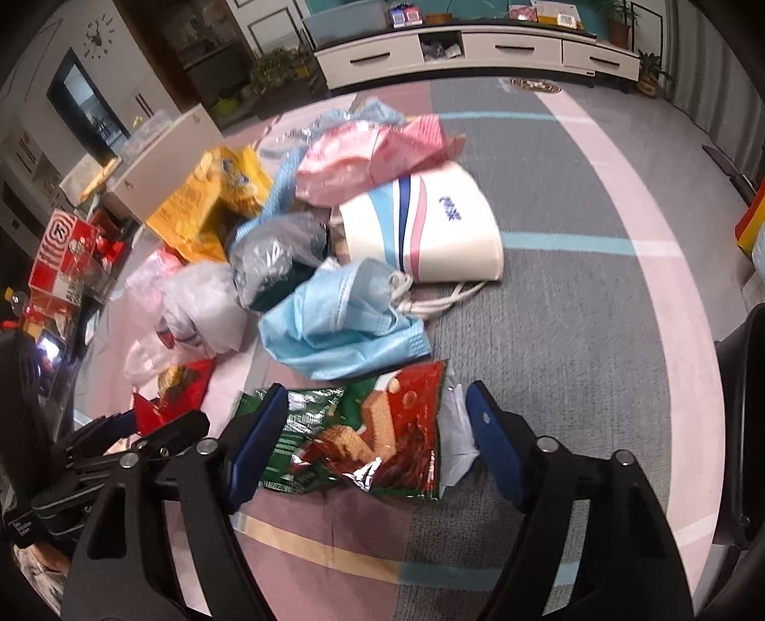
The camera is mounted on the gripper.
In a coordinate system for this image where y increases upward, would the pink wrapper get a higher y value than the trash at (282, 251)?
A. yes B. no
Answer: A.
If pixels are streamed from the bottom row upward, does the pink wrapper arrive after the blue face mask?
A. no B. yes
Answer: B.
